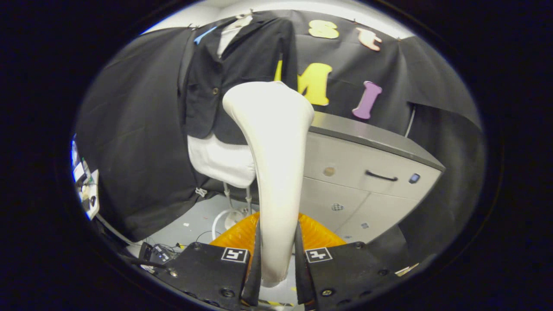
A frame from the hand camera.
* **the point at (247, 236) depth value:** 90 mm.
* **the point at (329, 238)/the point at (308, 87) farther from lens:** The point at (308, 87).
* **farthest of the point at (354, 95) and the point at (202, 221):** The point at (354, 95).
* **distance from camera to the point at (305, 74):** 559 mm.
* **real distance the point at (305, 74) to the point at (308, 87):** 83 mm.
